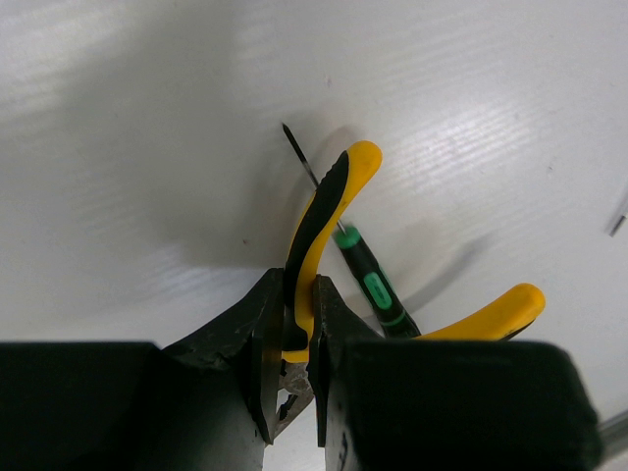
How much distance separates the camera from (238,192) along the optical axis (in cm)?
13.7

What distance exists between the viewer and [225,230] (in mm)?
142

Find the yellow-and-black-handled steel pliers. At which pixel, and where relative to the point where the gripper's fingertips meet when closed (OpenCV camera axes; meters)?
[329,201], offset (0.011, -0.029, -0.022)

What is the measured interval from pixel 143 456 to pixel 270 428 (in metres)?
0.080

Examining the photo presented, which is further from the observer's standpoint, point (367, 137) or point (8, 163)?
point (367, 137)

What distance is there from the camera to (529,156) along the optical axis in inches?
6.54

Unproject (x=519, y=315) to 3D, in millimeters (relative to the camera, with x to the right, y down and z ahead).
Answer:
(78, 29, 146)

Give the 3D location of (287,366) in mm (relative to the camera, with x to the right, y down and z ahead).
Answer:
(-11, 53, 160)

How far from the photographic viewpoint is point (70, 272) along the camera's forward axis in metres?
0.133

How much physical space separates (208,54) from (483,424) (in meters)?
0.118

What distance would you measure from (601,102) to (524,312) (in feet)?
0.323

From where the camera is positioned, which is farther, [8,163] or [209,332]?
[8,163]

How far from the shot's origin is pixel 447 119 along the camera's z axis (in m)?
0.146

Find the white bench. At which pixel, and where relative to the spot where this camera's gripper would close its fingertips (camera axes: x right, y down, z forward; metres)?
[147,118], offset (-0.045, -0.054, -0.032)

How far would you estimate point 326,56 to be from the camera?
12.3cm

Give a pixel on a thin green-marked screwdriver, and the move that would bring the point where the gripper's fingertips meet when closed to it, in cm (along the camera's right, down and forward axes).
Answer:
(378,289), offset (3.4, 0.5, 1.8)

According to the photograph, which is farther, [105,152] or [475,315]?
[475,315]

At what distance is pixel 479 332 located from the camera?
0.147 metres

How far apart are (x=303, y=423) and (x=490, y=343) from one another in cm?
19.8

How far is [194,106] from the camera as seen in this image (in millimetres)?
120
